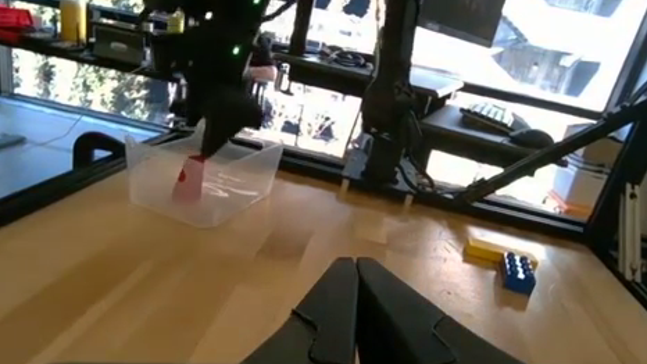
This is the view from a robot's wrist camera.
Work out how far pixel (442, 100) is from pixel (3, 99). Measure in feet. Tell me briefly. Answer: Somewhere around 12.7 feet.
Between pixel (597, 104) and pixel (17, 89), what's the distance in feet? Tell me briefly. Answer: 14.6 feet or so.
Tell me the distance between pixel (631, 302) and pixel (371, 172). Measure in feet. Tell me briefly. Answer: Close to 1.3 feet.
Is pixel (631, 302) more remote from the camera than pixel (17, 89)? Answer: no
